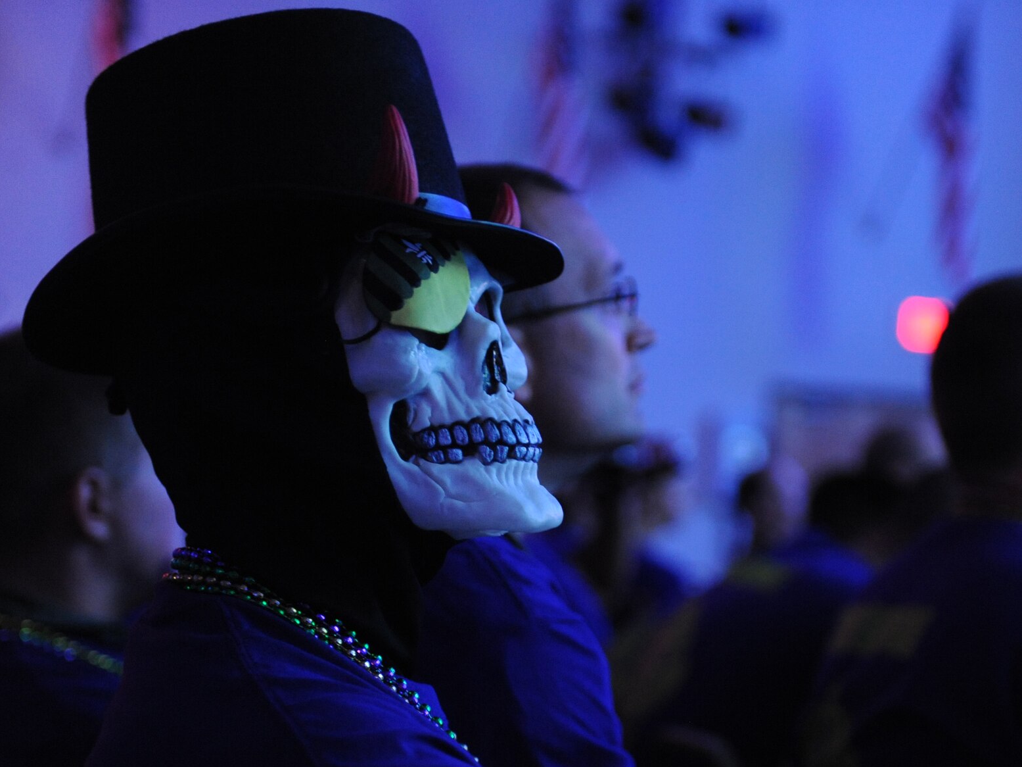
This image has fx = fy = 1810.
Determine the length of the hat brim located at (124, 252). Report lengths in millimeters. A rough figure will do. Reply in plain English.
Estimated 330 mm.
